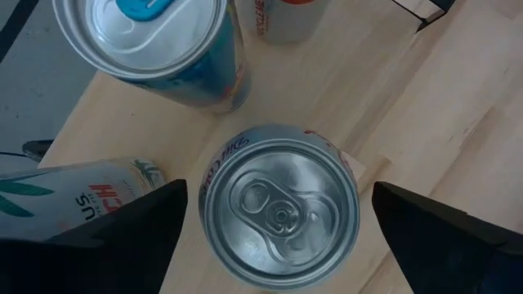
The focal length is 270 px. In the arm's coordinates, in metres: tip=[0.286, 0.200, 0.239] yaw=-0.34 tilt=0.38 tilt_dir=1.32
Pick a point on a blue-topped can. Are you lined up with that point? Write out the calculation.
Blue-topped can: at (162, 43)
Spot straight below the gripper: (287, 195)
Offset right in the picture ~ -0.039 m
Offset up in the picture ~ 0.050 m
Picture right, in the arm's axes = (cos(yaw), sin(yaw)) = (cos(-0.34), sin(-0.34)) = (0.943, -0.333)
Picture up, in the arm's axes = (-sin(yaw), cos(yaw)) = (0.333, 0.943)
Move = offset right * picture right + offset up * picture up = -0.039 * (0.943, -0.333) + 0.050 * (0.333, 0.943) = (-0.020, 0.060) m
New position = tip + move = (0.286, 0.200) + (-0.020, 0.060) = (0.266, 0.260) m
Distance to move = sqrt((-0.020)**2 + 0.060**2) = 0.063 m
Lined up (within 0.02 m)? 0.063 >= 0.02, so no
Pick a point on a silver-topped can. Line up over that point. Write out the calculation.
Silver-topped can: at (280, 207)
Spot straight below the gripper: (287, 195)
Offset right in the picture ~ -0.004 m
Offset up in the picture ~ -0.001 m
Picture right, in the arm's axes = (cos(yaw), sin(yaw)) = (cos(-0.34), sin(-0.34)) = (0.943, -0.333)
Picture up, in the arm's axes = (-sin(yaw), cos(yaw)) = (0.333, 0.943)
Move = offset right * picture right + offset up * picture up = -0.004 * (0.943, -0.333) + (-0.001) * (0.333, 0.943) = (-0.004, 0.000) m
New position = tip + move = (0.286, 0.200) + (-0.004, 0.000) = (0.282, 0.200) m
Distance to move = sqrt((-0.004)**2 + 0.000**2) = 0.004 m
Lined up before the move (within 0.02 m)? 0.004 < 0.02, so yes
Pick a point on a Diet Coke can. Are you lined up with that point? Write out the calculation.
Diet Coke can: at (282, 20)
Spot straight below the gripper: (287, 195)
Offset right in the picture ~ 0.000 m
Offset up in the picture ~ 0.100 m
Picture right, in the arm's axes = (cos(yaw), sin(yaw)) = (cos(-0.34), sin(-0.34)) = (0.943, -0.333)
Picture up, in the arm's axes = (-sin(yaw), cos(yaw)) = (0.333, 0.943)
Move = offset right * picture right + offset up * picture up = 0.000 * (0.943, -0.333) + 0.100 * (0.333, 0.943) = (0.033, 0.094) m
New position = tip + move = (0.286, 0.200) + (0.033, 0.094) = (0.319, 0.294) m
Distance to move = sqrt(0.033**2 + 0.094**2) = 0.100 m
Lined up (within 0.02 m)? 0.100 >= 0.02, so no
